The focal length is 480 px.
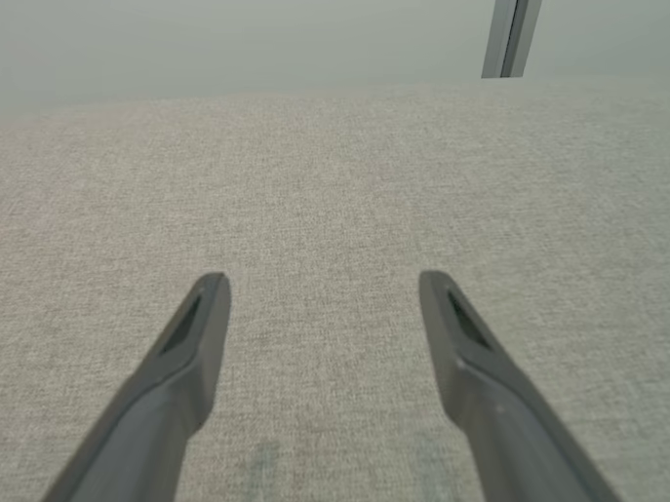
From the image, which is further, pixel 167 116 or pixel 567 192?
pixel 167 116

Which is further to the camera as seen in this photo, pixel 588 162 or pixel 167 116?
pixel 167 116

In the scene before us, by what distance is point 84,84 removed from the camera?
1.979ft

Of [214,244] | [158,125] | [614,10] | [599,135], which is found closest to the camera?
[214,244]

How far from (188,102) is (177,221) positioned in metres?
0.17

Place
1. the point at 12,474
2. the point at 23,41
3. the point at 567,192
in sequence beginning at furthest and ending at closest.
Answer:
the point at 23,41 → the point at 567,192 → the point at 12,474

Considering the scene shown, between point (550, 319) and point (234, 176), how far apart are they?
0.551 ft

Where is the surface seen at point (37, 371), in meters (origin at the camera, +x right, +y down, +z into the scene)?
(-0.104, 0.043, 0.165)

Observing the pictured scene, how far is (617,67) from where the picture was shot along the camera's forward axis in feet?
2.20

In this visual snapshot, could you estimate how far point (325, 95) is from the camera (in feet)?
1.15

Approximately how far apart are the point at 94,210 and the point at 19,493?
0.14 meters

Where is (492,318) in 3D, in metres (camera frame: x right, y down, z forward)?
(0.058, 0.025, 0.175)

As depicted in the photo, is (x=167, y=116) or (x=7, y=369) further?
(x=167, y=116)

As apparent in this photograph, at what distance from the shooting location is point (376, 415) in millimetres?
149

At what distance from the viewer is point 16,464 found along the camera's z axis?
14.2cm

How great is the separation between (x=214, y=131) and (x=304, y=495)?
23.8 cm

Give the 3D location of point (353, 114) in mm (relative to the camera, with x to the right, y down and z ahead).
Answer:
(12, -90, 315)

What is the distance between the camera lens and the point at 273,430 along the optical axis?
0.15 metres

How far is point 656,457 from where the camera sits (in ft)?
0.45

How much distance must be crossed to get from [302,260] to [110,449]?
0.455 feet

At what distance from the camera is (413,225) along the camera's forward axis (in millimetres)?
216

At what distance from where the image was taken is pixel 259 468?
13.9 cm

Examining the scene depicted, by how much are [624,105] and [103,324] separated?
1.105ft
